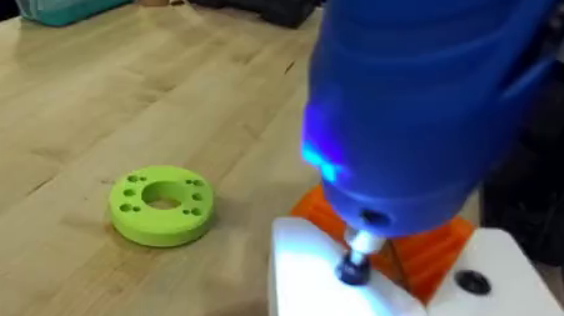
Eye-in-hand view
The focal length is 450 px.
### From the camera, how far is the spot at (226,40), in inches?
about 28.8 in

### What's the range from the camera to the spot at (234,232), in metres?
about 0.383 m

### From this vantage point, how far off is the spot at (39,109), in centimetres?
about 48.5 cm

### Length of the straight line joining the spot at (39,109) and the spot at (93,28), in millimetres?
about 253 mm

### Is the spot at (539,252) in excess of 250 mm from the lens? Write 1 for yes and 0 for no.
1

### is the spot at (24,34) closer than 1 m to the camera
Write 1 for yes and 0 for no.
1

